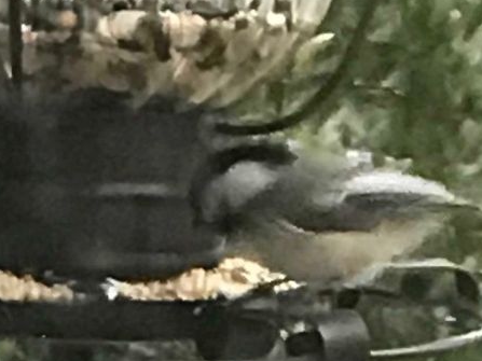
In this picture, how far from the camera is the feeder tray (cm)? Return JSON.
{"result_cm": 104.6}
